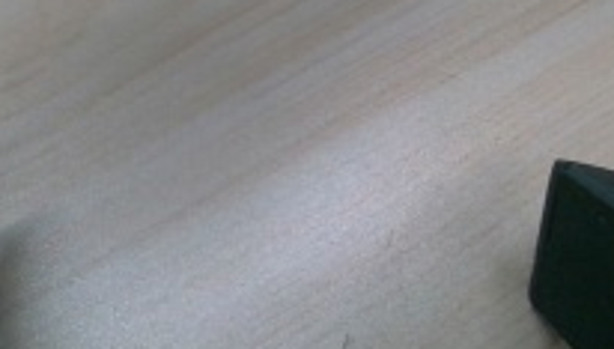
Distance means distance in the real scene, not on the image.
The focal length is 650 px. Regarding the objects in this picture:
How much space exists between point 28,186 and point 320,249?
5.0 centimetres

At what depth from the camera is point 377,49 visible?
0.128 m

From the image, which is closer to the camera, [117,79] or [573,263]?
[573,263]

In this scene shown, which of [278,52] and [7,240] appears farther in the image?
[278,52]

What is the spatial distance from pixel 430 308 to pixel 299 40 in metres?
0.055

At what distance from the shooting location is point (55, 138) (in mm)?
109

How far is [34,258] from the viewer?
3.91 inches

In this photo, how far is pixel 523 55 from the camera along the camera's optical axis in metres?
0.132

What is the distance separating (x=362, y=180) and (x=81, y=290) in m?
0.050

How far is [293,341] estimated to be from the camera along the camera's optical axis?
0.101 metres

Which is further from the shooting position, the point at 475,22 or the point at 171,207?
the point at 475,22

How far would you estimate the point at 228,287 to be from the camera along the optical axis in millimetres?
103

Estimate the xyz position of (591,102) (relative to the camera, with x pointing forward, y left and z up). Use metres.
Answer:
(0.130, -0.052, 0.013)

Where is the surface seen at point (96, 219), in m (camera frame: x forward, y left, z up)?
(0.104, 0.035, -0.007)

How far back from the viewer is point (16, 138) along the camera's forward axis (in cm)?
10.8

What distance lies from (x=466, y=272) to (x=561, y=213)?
0.024m

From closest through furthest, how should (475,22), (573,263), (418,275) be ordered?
(573,263) → (418,275) → (475,22)

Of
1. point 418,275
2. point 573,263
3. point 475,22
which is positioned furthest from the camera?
point 475,22

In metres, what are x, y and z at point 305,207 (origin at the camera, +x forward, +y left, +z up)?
(0.111, 0.001, -0.005)

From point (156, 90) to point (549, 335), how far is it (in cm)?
7.6

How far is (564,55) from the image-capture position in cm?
13.4

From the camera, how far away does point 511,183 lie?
0.391ft
